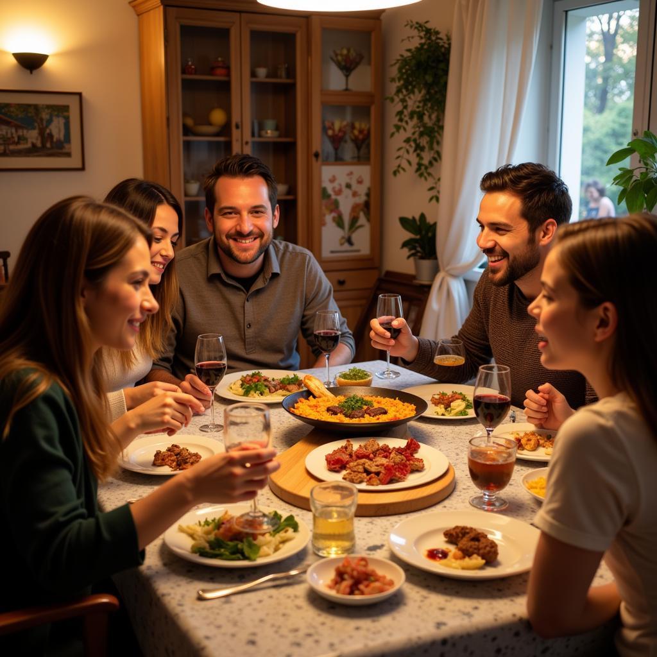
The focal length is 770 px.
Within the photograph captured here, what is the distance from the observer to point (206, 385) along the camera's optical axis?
1985 mm

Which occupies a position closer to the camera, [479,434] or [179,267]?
[479,434]

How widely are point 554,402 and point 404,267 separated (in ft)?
10.4

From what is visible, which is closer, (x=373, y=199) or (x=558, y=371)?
(x=558, y=371)

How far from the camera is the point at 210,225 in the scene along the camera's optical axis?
9.86 feet

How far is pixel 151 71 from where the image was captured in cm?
454

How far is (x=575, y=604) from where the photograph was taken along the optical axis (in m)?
1.11

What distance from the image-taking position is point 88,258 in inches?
51.9

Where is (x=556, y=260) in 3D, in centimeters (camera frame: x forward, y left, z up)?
(120, -36, 11)

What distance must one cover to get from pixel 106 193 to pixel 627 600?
425cm

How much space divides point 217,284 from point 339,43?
97.1 inches

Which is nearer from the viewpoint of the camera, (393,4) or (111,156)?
(393,4)

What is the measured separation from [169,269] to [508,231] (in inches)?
43.4

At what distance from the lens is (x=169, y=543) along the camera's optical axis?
1331 mm

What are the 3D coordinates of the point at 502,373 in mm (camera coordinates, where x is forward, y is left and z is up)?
(1631, -369, -94)

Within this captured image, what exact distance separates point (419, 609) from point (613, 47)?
10.5 feet

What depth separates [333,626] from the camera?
111 cm

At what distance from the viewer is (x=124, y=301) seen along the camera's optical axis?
53.4 inches

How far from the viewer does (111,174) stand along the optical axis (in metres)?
4.79

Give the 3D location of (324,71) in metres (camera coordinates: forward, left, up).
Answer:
(4.72, 0.02, 1.57)

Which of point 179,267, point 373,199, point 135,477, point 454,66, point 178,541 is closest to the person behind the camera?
point 178,541

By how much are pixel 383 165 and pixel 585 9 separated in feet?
5.47

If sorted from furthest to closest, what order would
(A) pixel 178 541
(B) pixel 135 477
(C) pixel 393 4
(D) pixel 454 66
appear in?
1. (D) pixel 454 66
2. (C) pixel 393 4
3. (B) pixel 135 477
4. (A) pixel 178 541
